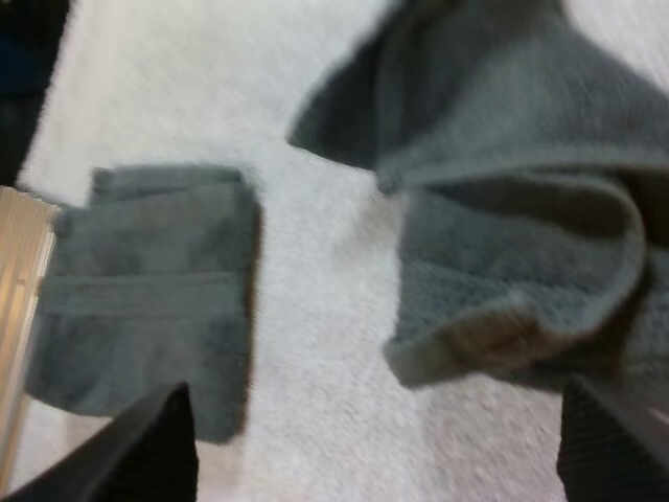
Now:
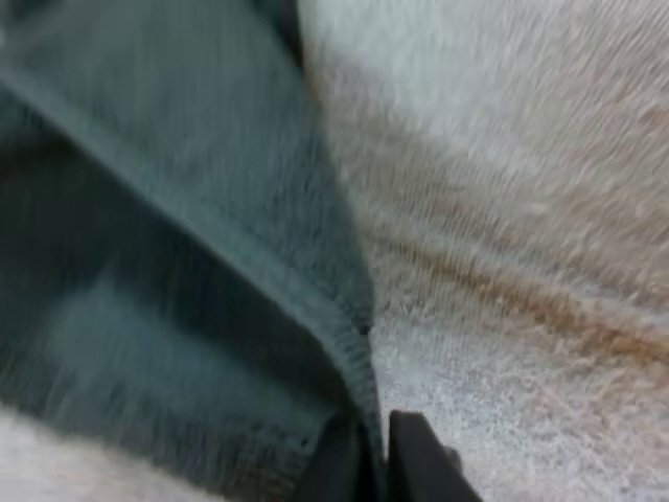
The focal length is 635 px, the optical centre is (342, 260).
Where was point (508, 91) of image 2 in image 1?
out of view
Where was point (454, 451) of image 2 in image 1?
out of view
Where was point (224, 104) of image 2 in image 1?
out of view
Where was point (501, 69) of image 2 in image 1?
out of view
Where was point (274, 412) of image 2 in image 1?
out of view
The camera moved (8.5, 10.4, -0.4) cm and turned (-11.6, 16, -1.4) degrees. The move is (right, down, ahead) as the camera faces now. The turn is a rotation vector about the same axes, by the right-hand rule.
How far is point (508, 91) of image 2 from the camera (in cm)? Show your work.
In image 1: out of view, so can't triangulate
Depth ≈ 24.7 cm
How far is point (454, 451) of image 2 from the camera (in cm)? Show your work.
In image 1: out of view, so can't triangulate
Depth ≈ 26.7 cm
